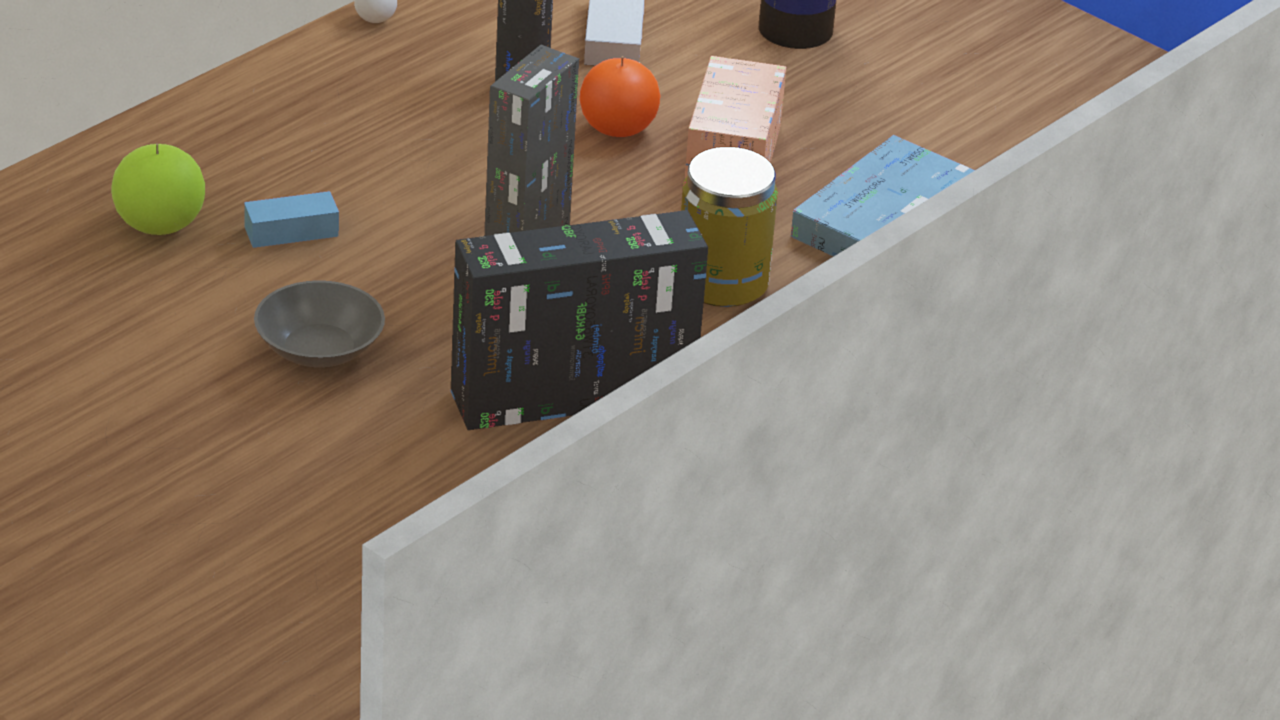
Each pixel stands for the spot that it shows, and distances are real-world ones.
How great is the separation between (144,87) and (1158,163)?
8.273 feet

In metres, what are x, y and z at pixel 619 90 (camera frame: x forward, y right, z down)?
(3.340, -0.019, -0.255)

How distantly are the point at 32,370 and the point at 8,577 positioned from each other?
0.275 metres

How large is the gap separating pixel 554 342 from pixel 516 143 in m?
0.224

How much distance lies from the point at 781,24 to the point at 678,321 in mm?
609

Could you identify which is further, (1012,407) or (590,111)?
(590,111)

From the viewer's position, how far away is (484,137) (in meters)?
3.373

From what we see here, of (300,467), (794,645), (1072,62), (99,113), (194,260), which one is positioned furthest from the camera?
(99,113)

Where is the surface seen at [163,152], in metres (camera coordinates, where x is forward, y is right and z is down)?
(3.181, -0.429, -0.187)

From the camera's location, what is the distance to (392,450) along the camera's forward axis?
2.979m

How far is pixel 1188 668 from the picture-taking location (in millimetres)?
3320

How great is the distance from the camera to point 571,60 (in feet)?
10.281

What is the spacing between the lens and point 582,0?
3586mm

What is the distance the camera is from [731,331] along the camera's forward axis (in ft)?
7.985

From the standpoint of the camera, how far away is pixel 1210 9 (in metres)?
3.511

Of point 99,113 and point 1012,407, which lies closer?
point 1012,407

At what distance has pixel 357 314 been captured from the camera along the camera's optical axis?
310.6cm

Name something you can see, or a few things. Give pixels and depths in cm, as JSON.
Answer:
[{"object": "box", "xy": [532, 144], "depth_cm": 311.5}]
